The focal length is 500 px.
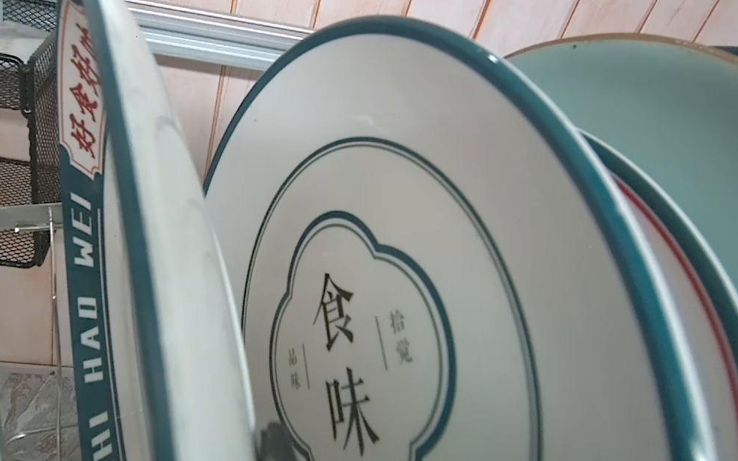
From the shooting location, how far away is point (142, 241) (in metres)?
0.065

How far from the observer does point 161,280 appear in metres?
0.065

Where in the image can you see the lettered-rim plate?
(112, 273)

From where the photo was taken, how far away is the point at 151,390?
0.062 meters

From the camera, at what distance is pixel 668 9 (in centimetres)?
48.9

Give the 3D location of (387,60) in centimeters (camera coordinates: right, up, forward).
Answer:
(0.4, 4.3, 13.7)

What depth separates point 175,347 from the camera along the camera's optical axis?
6.3 cm

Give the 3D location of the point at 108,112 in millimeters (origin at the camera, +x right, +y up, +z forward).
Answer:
(-42, 18, 72)

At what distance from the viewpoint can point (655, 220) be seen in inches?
5.94

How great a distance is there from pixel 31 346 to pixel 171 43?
1.224ft

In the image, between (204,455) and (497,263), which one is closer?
(204,455)

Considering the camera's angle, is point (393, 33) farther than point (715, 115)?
No

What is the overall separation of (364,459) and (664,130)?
5.25 inches

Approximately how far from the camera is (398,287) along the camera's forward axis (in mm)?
152

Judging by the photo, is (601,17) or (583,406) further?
(601,17)

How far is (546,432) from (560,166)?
5.0cm

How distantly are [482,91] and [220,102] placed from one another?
346 millimetres

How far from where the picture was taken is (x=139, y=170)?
2.68 inches
